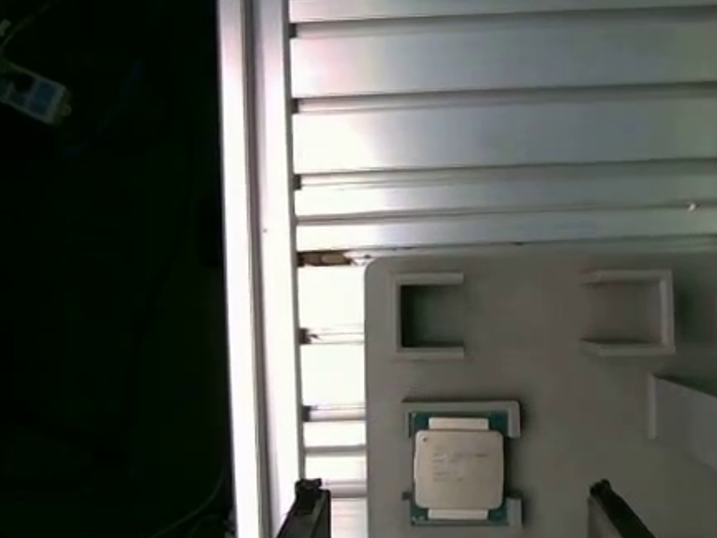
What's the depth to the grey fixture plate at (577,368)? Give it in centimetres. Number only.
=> 32.0
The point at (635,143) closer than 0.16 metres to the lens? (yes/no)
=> No.
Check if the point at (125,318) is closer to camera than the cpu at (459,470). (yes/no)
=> No.
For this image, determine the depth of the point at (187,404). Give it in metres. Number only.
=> 1.178
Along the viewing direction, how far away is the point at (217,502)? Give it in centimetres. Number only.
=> 117.0
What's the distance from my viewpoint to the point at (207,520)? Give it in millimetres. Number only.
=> 1172
